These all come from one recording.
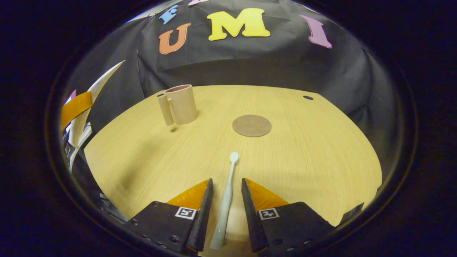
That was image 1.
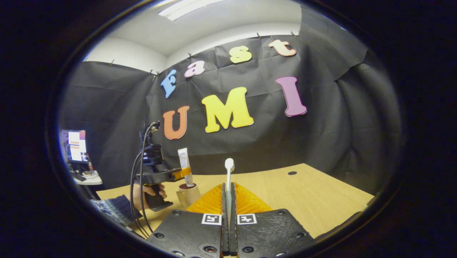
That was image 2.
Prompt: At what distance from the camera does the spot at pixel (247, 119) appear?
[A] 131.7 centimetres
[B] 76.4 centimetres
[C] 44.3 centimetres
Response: [B]

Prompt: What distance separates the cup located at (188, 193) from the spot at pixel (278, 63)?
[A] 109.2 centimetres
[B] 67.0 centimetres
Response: [A]

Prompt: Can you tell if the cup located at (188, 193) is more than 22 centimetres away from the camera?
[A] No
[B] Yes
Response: [B]

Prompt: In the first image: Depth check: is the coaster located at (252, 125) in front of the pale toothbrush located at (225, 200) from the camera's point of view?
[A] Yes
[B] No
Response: [B]

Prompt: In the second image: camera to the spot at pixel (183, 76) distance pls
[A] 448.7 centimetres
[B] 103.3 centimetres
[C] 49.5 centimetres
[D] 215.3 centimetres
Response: [B]

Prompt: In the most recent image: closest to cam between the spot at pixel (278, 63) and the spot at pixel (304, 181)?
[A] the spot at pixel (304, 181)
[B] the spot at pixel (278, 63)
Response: [A]

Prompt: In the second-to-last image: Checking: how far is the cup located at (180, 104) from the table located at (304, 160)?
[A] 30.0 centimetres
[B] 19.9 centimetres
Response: [A]

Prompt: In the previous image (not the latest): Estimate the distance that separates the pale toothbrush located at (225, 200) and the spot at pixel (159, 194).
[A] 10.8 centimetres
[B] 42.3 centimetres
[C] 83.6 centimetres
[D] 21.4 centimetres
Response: [A]

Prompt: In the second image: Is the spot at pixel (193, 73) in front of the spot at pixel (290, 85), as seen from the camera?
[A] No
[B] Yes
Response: [A]

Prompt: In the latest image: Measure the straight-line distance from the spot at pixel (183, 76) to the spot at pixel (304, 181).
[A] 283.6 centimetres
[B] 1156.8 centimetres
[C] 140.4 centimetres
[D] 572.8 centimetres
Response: [C]

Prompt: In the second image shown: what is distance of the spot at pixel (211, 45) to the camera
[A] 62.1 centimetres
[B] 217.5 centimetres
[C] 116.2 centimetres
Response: [C]

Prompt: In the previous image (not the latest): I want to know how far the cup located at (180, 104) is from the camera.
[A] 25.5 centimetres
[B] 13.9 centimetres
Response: [A]

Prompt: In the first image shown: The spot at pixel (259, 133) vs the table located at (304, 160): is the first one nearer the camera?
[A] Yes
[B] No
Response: [B]

